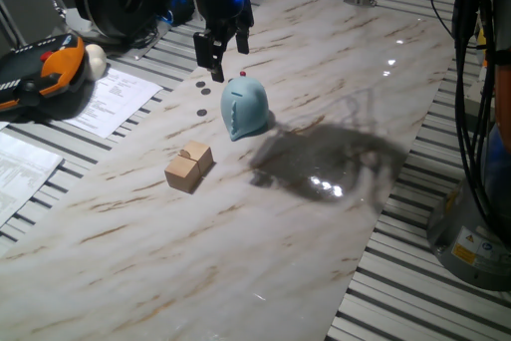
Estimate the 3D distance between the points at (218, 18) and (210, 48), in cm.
4.8
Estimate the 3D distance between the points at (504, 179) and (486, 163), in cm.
3.6
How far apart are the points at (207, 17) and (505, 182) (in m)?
0.516
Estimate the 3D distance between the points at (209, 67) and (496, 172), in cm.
47.3
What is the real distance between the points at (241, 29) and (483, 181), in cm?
46.8
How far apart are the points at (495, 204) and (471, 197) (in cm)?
3.9
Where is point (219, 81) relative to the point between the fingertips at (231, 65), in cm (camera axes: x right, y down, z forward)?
-1.7, 3.5, -3.2
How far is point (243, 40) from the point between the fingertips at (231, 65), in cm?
5.1
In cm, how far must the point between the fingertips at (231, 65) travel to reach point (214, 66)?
6.8
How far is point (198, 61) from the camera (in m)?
0.756
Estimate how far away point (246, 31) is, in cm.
82.3
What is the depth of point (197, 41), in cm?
73.0
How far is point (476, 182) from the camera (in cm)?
68.6
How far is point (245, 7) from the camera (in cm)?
80.0
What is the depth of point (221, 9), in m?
0.713
